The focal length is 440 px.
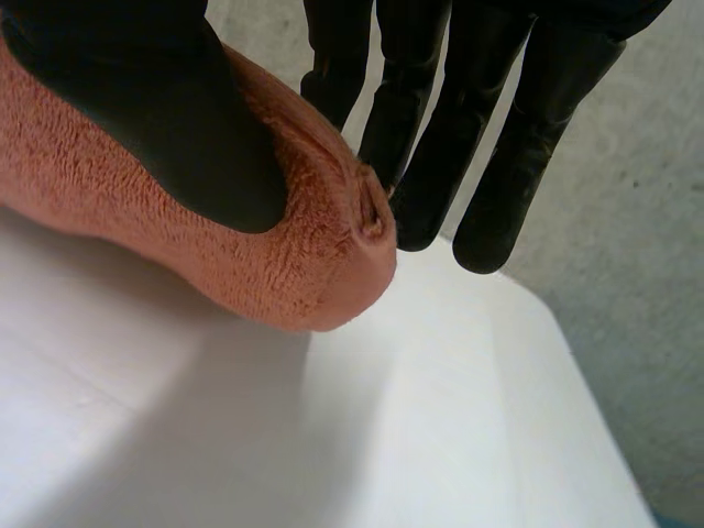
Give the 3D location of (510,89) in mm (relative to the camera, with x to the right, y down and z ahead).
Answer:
(223, -234, 591)

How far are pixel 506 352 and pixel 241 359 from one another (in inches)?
11.35

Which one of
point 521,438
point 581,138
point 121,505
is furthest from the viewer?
point 581,138

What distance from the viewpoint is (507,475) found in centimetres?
27.2

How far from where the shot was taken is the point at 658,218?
0.61 metres

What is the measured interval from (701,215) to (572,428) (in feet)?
1.39

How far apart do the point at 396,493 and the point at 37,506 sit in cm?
15.1

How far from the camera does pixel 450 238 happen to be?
673mm

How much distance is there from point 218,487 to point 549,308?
2.060ft

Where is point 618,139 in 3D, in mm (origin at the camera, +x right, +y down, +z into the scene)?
(369, -165, 585)

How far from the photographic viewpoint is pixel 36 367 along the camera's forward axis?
0.17 m

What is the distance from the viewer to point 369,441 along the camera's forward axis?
0.23 metres

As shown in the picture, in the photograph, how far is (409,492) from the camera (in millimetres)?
220

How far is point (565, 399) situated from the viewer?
1.353ft

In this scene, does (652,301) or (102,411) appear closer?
(102,411)

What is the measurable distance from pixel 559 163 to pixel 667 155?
135mm

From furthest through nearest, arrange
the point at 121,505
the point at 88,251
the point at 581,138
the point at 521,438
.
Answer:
the point at 581,138 > the point at 521,438 > the point at 88,251 > the point at 121,505

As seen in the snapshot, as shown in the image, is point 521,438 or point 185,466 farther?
point 521,438

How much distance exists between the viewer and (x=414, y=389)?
0.29 meters

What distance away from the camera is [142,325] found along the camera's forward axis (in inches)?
8.60

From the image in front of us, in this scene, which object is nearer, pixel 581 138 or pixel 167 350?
pixel 167 350

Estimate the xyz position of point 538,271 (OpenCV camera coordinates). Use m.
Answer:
(0.294, 0.017, 0.667)

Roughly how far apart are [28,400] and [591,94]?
2.190 ft
